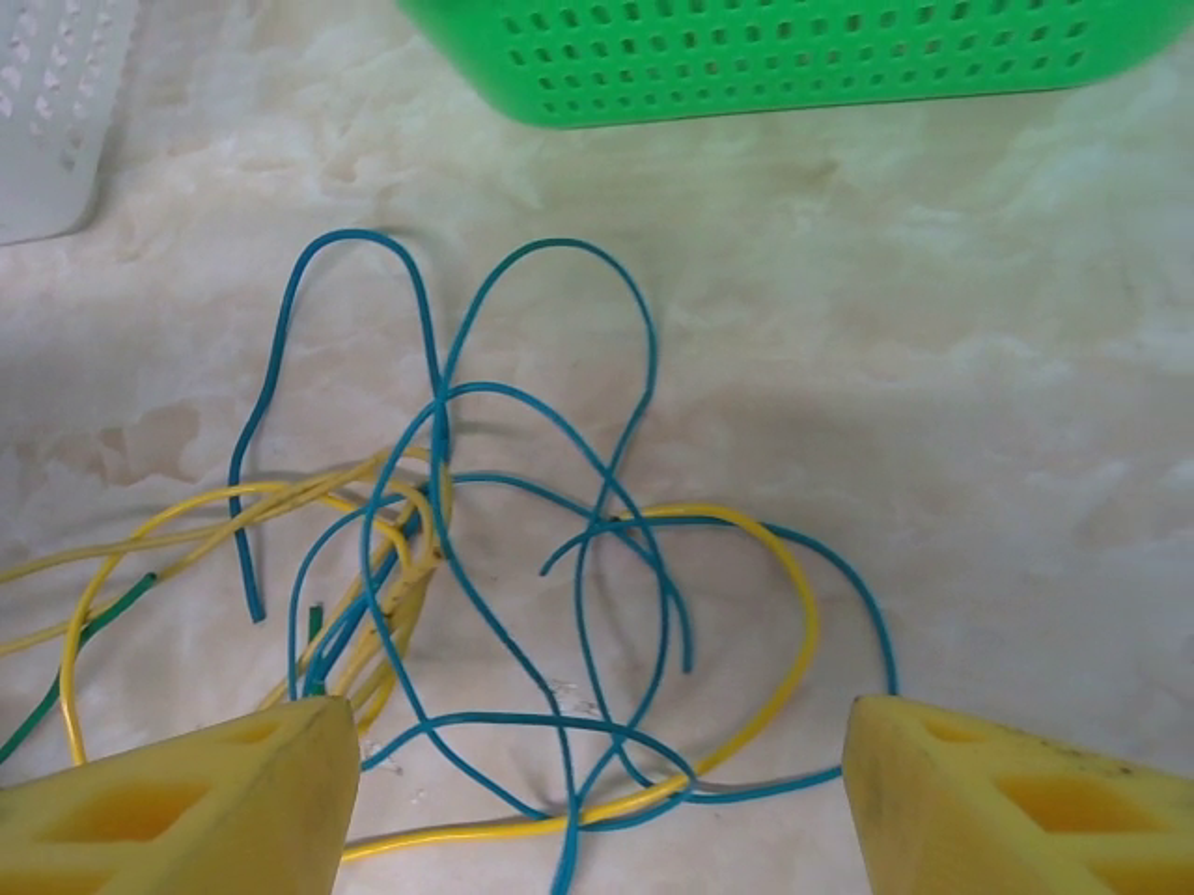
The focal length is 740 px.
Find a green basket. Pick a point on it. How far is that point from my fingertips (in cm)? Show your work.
Where the fingertips would meet: pixel (602, 732), depth ≈ 9.3 cm
Green basket: pixel (566, 64), depth ≈ 18.3 cm
Forward = object depth - fingertip depth = 18.3 - 9.3 = 9.0 cm
Right of the fingertips ≈ -0.8 cm
Down from the fingertips ≈ -13.4 cm
Distance = √(forward² + right² + down²) = √(9.0² + (-0.8)² + (-13.4)²) = 16.2 cm
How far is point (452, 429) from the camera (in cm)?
20.7
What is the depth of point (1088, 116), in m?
0.19
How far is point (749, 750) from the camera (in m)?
0.16
